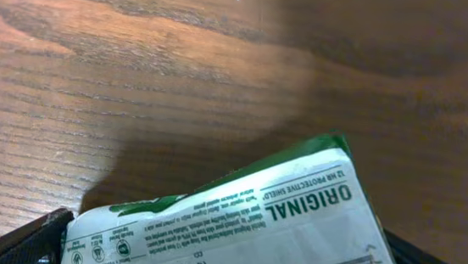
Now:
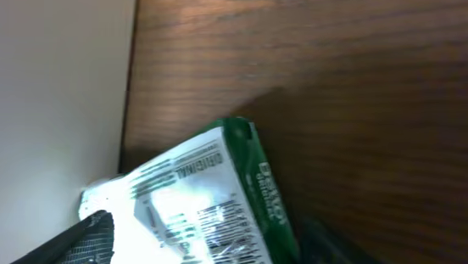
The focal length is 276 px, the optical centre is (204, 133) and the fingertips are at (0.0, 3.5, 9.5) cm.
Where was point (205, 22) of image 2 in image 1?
[1, 50]
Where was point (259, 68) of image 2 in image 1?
[53, 110]
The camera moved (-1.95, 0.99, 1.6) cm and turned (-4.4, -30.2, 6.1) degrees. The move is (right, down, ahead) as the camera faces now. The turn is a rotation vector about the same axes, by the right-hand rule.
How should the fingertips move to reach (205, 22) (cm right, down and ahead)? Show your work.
In image 1: (1, 50)
Lens distortion: small
With the camera's turn undone = (1, 50) rotated by (4.4, 30.2, -6.1) degrees = (165, 56)
Disparity in x = 165 - 205 = -40 px
Pixels from centre = 165 - 204 = -39 px
Depth = (focal length * move right - pixels from centre * move ahead) / disparity = (276 * (-1.95) - (-39) * 1.6) / (-40) = (-538.2 - (-62.4)) / (-40) = -475.8 / (-40) = 11.9 cm
Right of the camera = (x - centre x) * depth / focal length = (205 - 204) * 11.9 / 276 = 0.0 cm
Down from the camera = (y - centre y) * depth / focal length = (22 - 133) * 11.9 / 276 = -4.8 cm
Offset = (right, down, depth) - fingertips = (0.0, -4.8, 11.9) - (0.0, 3.5, 9.5) = (0.0, -8.3, 2.4) cm
Would closing now pinch that exact spot? no
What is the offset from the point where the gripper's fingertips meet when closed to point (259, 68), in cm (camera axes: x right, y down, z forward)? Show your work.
In image 1: (53, 110)
Lens distortion: small
With the camera's turn undone = (53, 110) rotated by (4.4, 30.2, -6.1) degrees = (208, 99)
Disparity in x = 208 - 259 = -51 px
Pixels from centre = 208 - 204 = 4 px
Depth = (focal length * move right - pixels from centre * move ahead) / disparity = (276 * (-1.95) - 4 * 1.6) / (-51) = (-538.2 - 6.4) / (-51) = -544.6 / (-51) = 10.7 cm
Right of the camera = (x - centre x) * depth / focal length = (259 - 204) * 10.7 / 276 = 2.1 cm
Down from the camera = (y - centre y) * depth / focal length = (68 - 133) * 10.7 / 276 = -2.5 cm
Offset = (right, down, depth) - fingertips = (2.1, -2.5, 10.7) - (0.0, 3.5, 9.5) = (2.1, -6.0, 1.2) cm
Would closing now pinch that exact spot? no
